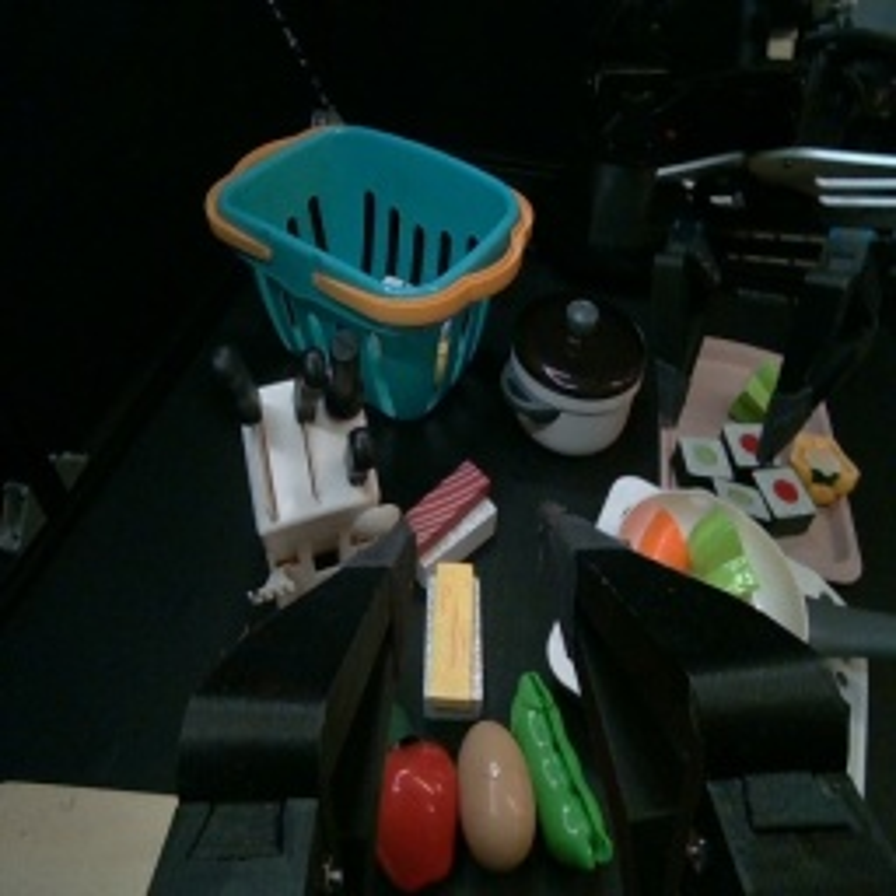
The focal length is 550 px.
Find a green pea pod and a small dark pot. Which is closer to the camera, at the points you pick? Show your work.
Green pea pod: at (551, 775), depth ≈ 30.7 cm
Small dark pot: at (579, 411), depth ≈ 46.9 cm
Compare the depths: 30.7 < 46.9
Answer: green pea pod
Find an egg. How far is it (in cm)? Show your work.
Location: (498, 796)
Edges: (460, 796), (533, 796)
Size in pixels = 533 - 460 = 73 px
Physical size ≈ 4.0 cm
Distance = focal length · physical size / size in pixels = 550 · 4.0 / 73 = 30.1 cm
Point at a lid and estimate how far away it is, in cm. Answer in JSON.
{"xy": [582, 341], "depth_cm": 48.0}
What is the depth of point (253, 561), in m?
0.428
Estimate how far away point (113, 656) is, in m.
0.382
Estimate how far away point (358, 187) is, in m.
0.607
